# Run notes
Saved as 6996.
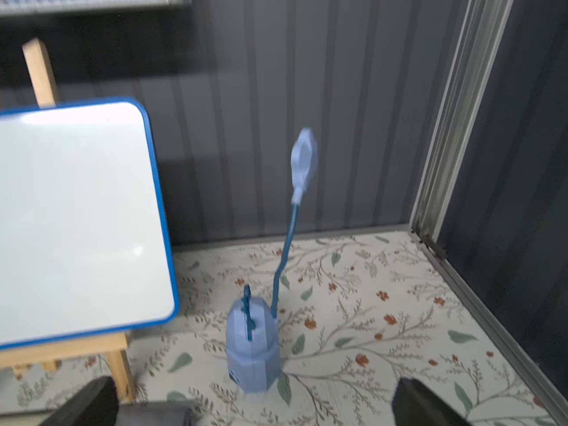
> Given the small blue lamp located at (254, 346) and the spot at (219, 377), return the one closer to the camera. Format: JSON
{"estimate": "small blue lamp located at (254, 346)"}
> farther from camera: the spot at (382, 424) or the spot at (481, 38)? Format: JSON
{"estimate": "spot at (481, 38)"}
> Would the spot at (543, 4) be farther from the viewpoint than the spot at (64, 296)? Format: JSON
{"estimate": true}
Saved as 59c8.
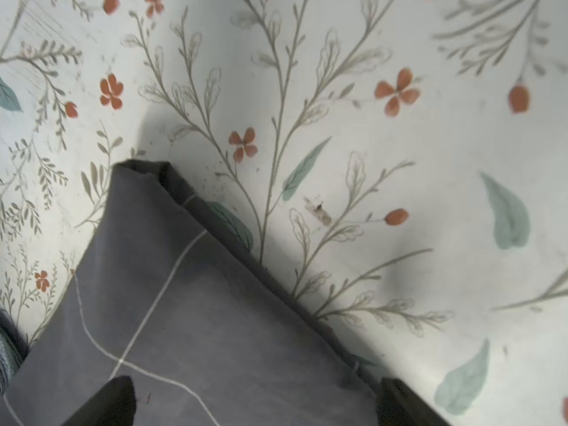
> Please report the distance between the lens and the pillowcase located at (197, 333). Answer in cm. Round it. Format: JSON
{"estimate_cm": 13}
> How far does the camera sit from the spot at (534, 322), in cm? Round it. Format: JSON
{"estimate_cm": 11}
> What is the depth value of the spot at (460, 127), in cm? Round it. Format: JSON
{"estimate_cm": 11}
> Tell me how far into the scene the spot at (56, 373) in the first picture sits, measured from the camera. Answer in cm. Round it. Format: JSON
{"estimate_cm": 34}
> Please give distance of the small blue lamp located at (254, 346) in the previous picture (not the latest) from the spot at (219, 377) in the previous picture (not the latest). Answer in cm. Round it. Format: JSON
{"estimate_cm": 10}
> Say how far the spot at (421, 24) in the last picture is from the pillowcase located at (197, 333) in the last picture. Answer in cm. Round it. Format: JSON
{"estimate_cm": 14}
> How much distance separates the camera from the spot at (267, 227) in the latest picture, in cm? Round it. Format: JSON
{"estimate_cm": 13}
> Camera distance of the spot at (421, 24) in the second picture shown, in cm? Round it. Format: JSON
{"estimate_cm": 11}
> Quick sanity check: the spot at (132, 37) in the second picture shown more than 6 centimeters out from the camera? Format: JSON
{"estimate": true}
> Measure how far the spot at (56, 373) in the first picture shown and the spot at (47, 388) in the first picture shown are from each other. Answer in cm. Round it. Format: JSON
{"estimate_cm": 2}
